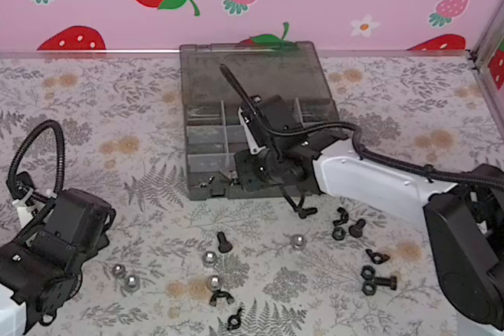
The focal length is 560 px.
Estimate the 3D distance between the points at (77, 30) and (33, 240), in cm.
67.1
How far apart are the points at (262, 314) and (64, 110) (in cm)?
55.4
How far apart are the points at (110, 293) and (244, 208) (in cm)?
27.2
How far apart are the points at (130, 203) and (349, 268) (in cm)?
39.0
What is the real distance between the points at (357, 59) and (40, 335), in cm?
84.6
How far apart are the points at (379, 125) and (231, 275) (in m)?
0.439
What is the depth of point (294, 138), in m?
0.762
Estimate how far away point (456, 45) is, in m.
1.278
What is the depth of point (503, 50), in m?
1.206
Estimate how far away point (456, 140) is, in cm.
109.7
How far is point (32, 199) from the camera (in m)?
0.713
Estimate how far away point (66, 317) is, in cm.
87.8
